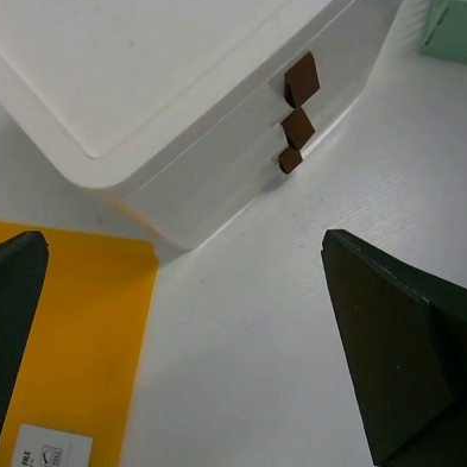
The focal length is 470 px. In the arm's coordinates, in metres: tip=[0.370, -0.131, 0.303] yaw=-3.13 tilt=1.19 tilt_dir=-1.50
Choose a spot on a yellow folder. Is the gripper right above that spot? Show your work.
Yellow folder: pixel (84, 324)
Where the gripper would land: (239, 299)
Offset right in the image: about -0.148 m
Offset up in the image: about -0.023 m
Image right, in the arm's axes = (cos(yaw), sin(yaw)) = (cos(-3.13), sin(-3.13)) = (-1.000, -0.012)
Image up, in the arm's axes = (-sin(yaw), cos(yaw)) = (0.012, -1.000)
Move = offset right * image right + offset up * image up = -0.148 * (-1.000, -0.012) + (-0.023) * (0.012, -1.000) = (0.148, 0.025) m
Target = tip + move = (0.370, -0.131) + (0.148, 0.025) = (0.518, -0.106) m
Distance to move = sqrt(0.148^2 + 0.025^2) = 0.150 m
Lined up (within 0.02 m)? 0.150 >= 0.02, so no
